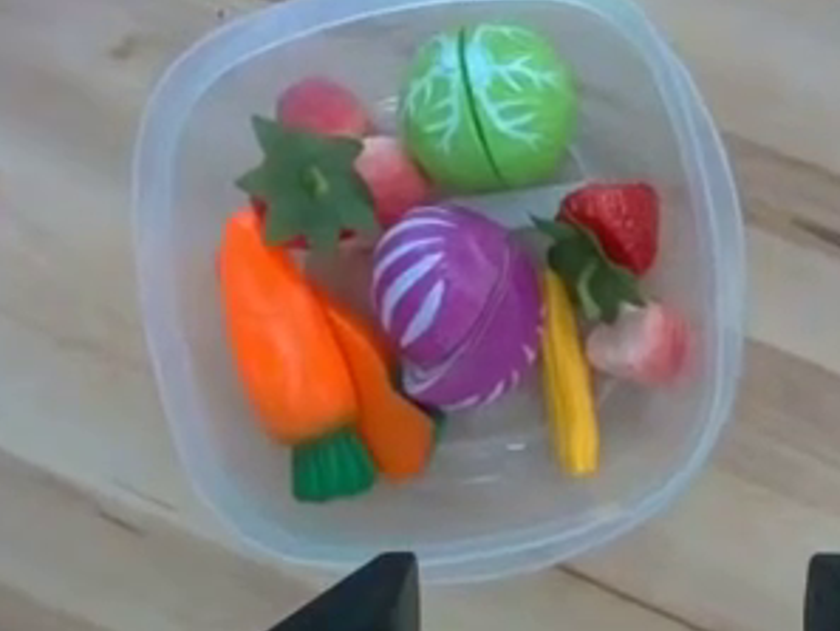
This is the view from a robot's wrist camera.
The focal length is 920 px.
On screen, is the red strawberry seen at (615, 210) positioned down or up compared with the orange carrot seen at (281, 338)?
up

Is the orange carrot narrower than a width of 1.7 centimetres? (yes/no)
no

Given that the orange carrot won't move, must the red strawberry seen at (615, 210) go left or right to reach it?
left

